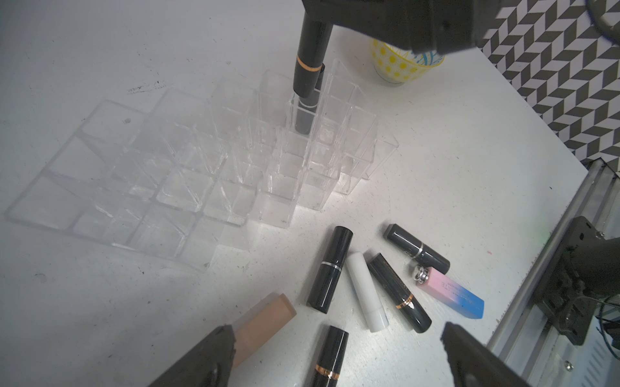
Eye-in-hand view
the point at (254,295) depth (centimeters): 19.2
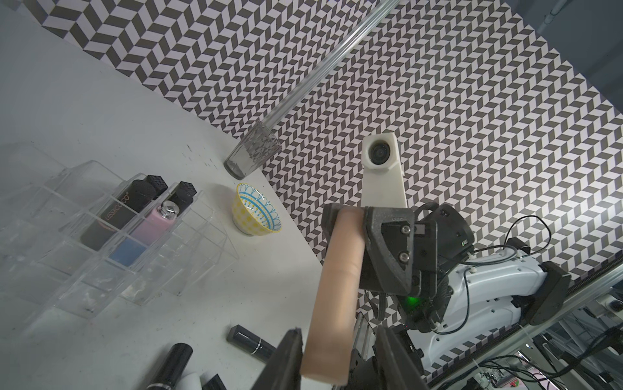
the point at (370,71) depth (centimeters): 76.2
